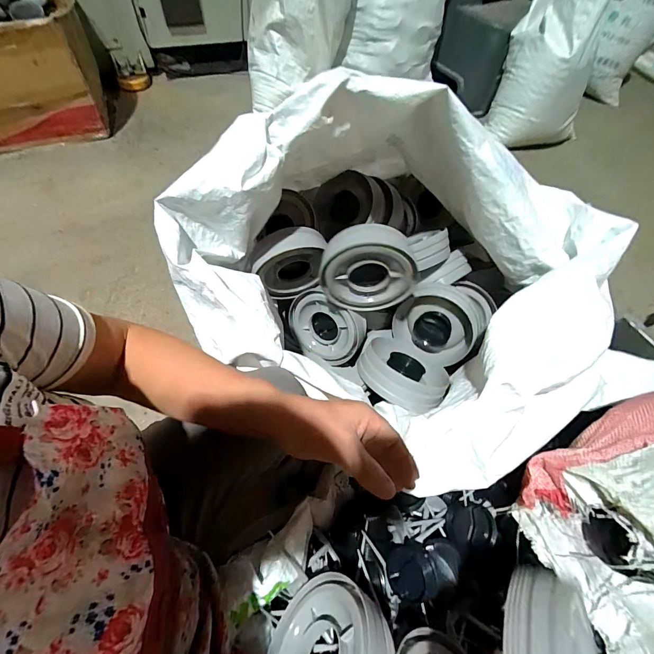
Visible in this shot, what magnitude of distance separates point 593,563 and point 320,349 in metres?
0.523

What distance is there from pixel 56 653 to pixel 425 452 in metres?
0.396

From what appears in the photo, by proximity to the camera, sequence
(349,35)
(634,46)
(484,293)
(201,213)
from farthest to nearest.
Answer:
(634,46) → (349,35) → (484,293) → (201,213)

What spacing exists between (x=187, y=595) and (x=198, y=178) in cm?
49.9

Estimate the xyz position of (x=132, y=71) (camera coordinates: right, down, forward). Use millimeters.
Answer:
(-951, -1251, 1655)

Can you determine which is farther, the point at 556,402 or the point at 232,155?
the point at 556,402

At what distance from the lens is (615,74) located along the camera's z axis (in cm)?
171.9

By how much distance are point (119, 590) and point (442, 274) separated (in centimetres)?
63.3

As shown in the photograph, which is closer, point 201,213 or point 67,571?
point 67,571

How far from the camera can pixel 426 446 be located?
46.1cm

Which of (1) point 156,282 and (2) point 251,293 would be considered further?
(1) point 156,282

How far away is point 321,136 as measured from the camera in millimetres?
468

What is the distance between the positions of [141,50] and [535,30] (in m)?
1.707

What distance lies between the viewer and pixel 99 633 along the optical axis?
0.689ft

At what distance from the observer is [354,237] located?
1.722ft

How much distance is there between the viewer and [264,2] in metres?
1.365

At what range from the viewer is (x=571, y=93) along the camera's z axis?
1.373 m

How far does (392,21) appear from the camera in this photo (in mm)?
1257

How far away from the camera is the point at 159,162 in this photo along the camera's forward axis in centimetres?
142.5

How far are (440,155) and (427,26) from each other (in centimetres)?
113.8

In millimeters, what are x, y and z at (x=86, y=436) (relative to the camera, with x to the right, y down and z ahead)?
(-173, 79, 243)

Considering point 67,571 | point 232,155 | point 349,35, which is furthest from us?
point 349,35

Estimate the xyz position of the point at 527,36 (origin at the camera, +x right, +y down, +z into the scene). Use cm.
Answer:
(77.0, -111.8, 130.1)
